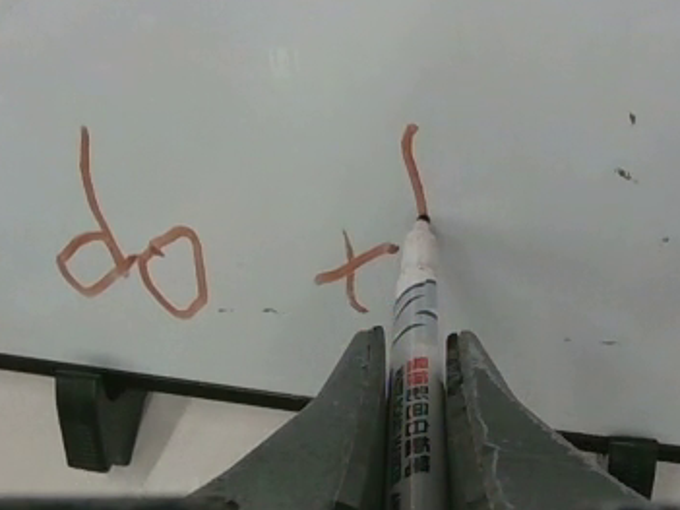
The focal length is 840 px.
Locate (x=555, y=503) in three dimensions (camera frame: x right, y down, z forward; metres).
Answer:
(0.020, 0.022, 0.074)

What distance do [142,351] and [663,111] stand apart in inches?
6.27

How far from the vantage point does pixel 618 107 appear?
19.1 cm

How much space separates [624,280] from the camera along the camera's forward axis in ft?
0.69

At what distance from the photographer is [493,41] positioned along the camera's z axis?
191 mm

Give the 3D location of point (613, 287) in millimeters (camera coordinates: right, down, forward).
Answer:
(71, 9, 211)

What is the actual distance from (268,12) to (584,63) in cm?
7.5

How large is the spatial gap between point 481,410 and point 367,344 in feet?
0.12

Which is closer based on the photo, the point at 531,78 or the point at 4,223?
the point at 531,78

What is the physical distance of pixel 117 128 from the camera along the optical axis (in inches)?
8.73

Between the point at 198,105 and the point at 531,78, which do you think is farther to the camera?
the point at 198,105

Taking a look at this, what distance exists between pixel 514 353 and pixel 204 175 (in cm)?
9.5

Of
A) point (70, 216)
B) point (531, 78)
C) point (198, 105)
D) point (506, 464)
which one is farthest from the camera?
point (70, 216)

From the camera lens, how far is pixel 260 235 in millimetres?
227

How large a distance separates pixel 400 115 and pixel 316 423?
11.8 centimetres

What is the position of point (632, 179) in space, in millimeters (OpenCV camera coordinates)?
(72, -18, 198)

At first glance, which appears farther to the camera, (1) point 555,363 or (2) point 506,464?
(1) point 555,363

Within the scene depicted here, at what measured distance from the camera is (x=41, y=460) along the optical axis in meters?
0.27

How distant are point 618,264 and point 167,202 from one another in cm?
11.9

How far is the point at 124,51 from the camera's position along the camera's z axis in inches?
8.35

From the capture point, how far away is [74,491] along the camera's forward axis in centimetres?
26.4

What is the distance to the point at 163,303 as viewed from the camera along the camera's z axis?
0.796 ft

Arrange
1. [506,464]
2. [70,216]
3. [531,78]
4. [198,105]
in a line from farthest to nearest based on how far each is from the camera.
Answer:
[70,216] > [198,105] > [531,78] > [506,464]
